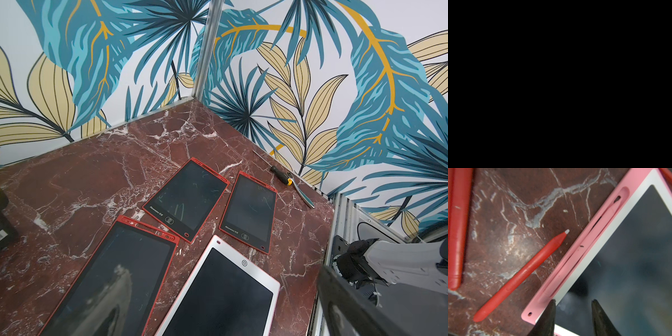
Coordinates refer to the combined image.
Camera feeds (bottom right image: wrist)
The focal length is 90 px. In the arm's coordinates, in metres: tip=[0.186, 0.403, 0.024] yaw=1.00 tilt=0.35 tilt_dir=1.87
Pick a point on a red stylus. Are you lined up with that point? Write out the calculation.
Red stylus: at (522, 274)
Where the gripper would land: (572, 299)
Offset right in the image ≈ -0.047 m
Offset up in the image ≈ 0.032 m
Image right, in the arm's axes = (cos(yaw), sin(yaw)) = (cos(1.00), sin(1.00)) = (0.540, 0.841)
Image up, in the arm's axes = (-sin(yaw), cos(yaw)) = (-0.841, 0.540)
Move = offset right · image right + offset up · image up = -0.047 · (0.540, 0.841) + 0.032 · (-0.841, 0.540) = (-0.052, -0.022) m
Goal = tip + move = (0.186, 0.403) + (-0.052, -0.022) = (0.134, 0.381) m
Length of the move = √((-0.052)² + (-0.022)²) = 0.056 m
Lined up (within 0.02 m)? 0.056 ≥ 0.02, so no
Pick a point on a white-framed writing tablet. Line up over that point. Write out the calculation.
White-framed writing tablet: at (644, 261)
Where the gripper would land: (572, 299)
Offset right in the image ≈ 0.086 m
Offset up in the image ≈ 0.036 m
Image right, in the arm's axes = (cos(yaw), sin(yaw)) = (cos(1.00), sin(1.00)) = (0.540, 0.841)
Image up, in the arm's axes = (-sin(yaw), cos(yaw)) = (-0.841, 0.540)
Move = offset right · image right + offset up · image up = 0.086 · (0.540, 0.841) + 0.036 · (-0.841, 0.540) = (0.016, 0.092) m
Goal = tip + move = (0.186, 0.403) + (0.016, 0.092) = (0.202, 0.495) m
Length of the move = √(0.016² + 0.092²) = 0.093 m
Lined up already (within 0.02 m)? 0.093 ≥ 0.02, so no
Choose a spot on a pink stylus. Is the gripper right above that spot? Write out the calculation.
Pink stylus: at (583, 249)
Where the gripper would land: (572, 299)
Offset right in the image ≈ 0.010 m
Offset up in the image ≈ 0.053 m
Image right, in the arm's axes = (cos(yaw), sin(yaw)) = (cos(1.00), sin(1.00)) = (0.540, 0.841)
Image up, in the arm's axes = (-sin(yaw), cos(yaw)) = (-0.841, 0.540)
Move = offset right · image right + offset up · image up = 0.010 · (0.540, 0.841) + 0.053 · (-0.841, 0.540) = (-0.039, 0.037) m
Goal = tip + move = (0.186, 0.403) + (-0.039, 0.037) = (0.147, 0.440) m
Length of the move = √((-0.039)² + 0.037²) = 0.054 m
Lined up (within 0.02 m)? 0.054 ≥ 0.02, so no
